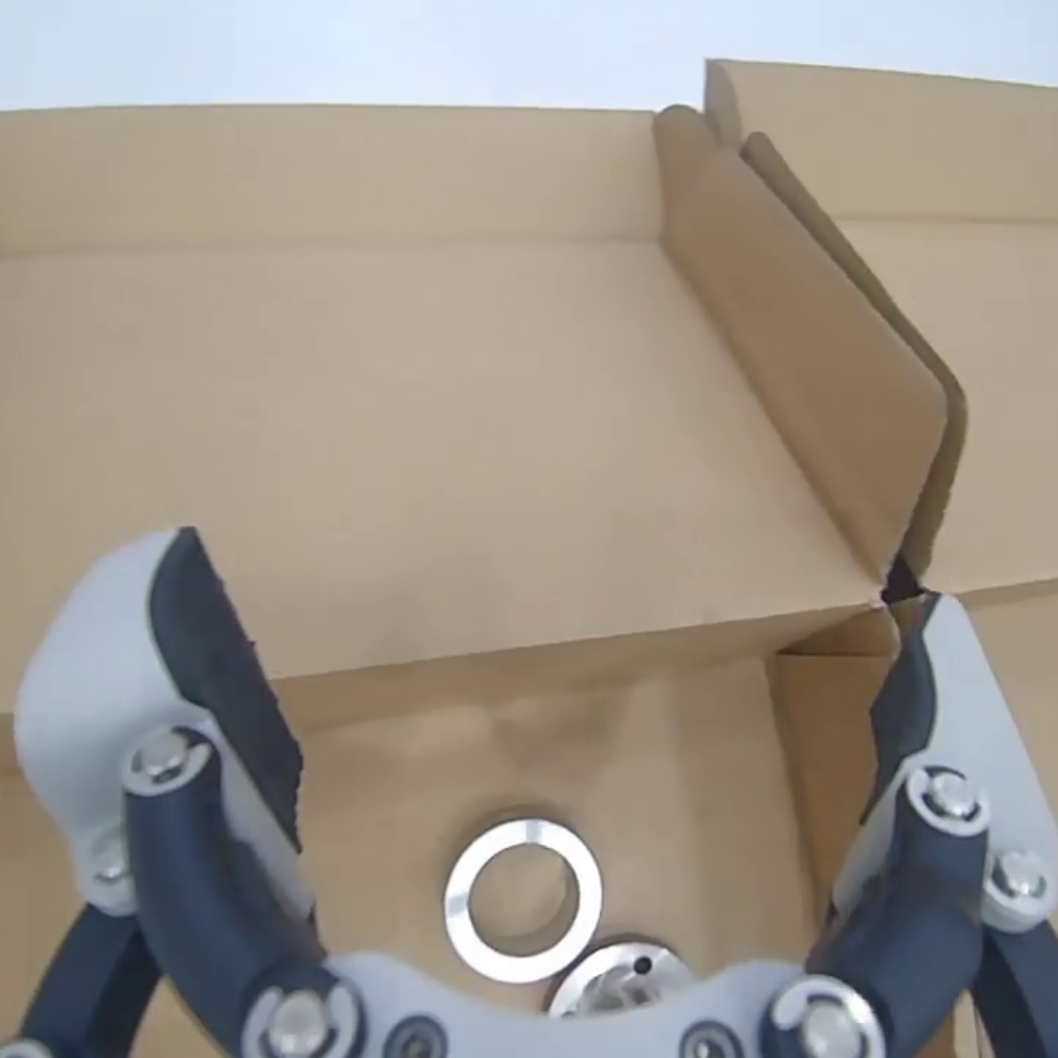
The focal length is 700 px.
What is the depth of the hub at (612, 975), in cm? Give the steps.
Physical size ≈ 4.5 cm
Opposite edges: (557, 985), (686, 964)
Apparent size = √((686 - 557)² + (985 - 964)²) = 131 px
Depth = focal length · physical size / apparent size = 700 · 4.5 / 131 = 24.0 cm
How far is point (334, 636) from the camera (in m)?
0.17
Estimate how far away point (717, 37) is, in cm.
35.7
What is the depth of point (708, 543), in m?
0.20
